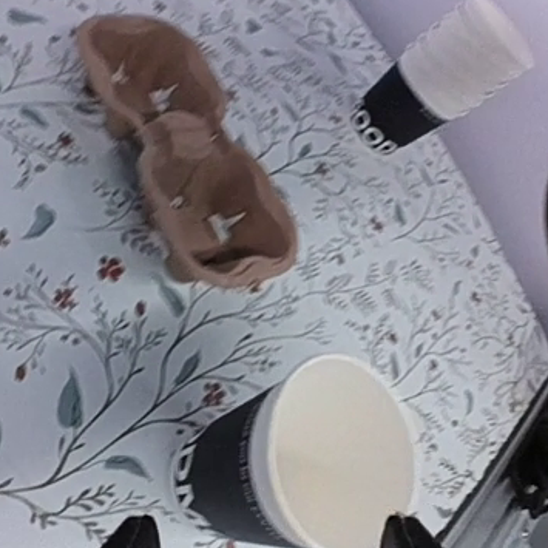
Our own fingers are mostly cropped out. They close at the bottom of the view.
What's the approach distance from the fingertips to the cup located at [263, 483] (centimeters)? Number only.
6.8
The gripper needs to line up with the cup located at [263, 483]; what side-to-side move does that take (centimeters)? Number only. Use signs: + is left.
0.3
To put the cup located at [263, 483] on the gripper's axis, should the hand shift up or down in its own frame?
down
